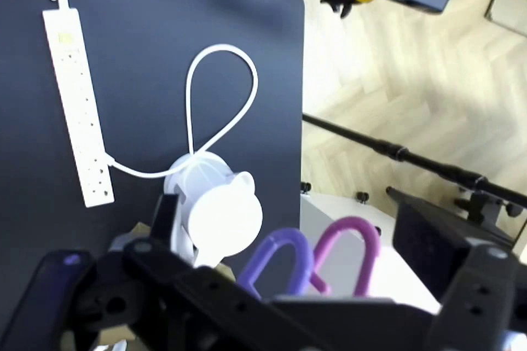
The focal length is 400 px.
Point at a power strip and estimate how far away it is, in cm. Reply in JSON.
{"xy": [62, 18], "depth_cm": 61.1}
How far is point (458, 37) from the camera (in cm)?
180.9
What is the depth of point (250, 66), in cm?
74.9
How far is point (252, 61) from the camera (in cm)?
74.7
